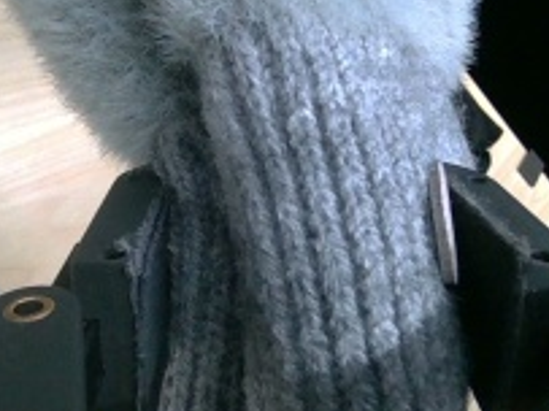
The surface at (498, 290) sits 76 millimeters from the camera.
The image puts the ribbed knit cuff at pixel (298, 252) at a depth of 78 millimeters.
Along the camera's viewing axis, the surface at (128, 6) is 90 millimeters out.
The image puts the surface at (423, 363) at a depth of 78 millimeters.
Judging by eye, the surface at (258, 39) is 80 millimeters from the camera.
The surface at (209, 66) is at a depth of 82 millimeters.
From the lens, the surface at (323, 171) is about 78 millimeters away.
